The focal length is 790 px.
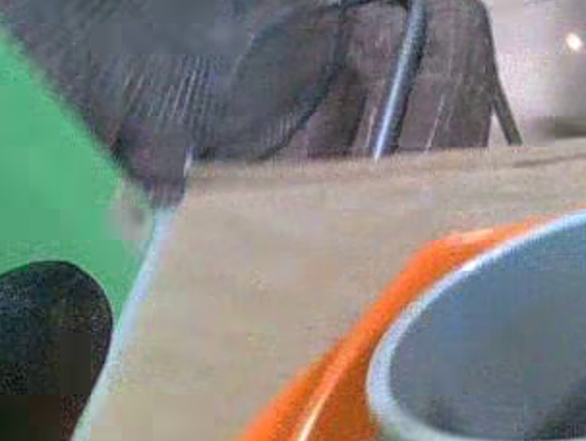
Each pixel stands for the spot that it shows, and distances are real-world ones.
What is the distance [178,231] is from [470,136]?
1.405 feet

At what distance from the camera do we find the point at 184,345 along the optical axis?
32.6 centimetres

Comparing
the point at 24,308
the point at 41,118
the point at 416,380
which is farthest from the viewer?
the point at 41,118

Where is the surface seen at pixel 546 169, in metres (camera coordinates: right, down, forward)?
(0.093, -0.019, 0.290)

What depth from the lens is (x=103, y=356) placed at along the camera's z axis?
0.330 ft

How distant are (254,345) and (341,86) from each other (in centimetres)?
53.1

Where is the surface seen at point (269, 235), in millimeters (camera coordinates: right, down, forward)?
(-10, 6, 340)

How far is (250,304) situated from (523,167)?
120 mm

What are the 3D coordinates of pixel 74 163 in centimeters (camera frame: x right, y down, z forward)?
(-8.9, -2.3, 32.0)

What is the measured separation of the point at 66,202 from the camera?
316 millimetres

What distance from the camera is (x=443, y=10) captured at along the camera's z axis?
0.82 m

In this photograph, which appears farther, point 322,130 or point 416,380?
point 322,130

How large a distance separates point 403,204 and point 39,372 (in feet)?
0.81

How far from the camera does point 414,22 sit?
82.2 centimetres

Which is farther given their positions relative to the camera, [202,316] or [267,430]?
[202,316]

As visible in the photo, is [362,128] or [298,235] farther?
[362,128]

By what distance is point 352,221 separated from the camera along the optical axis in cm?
32.3

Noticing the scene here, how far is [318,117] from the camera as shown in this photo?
31.09 inches

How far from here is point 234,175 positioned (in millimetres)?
373

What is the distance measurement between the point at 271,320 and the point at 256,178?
7.9 cm

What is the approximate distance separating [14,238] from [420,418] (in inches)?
7.63

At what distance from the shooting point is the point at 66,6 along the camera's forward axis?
48.0 centimetres

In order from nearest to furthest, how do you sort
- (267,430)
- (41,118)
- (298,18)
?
(267,430) → (41,118) → (298,18)
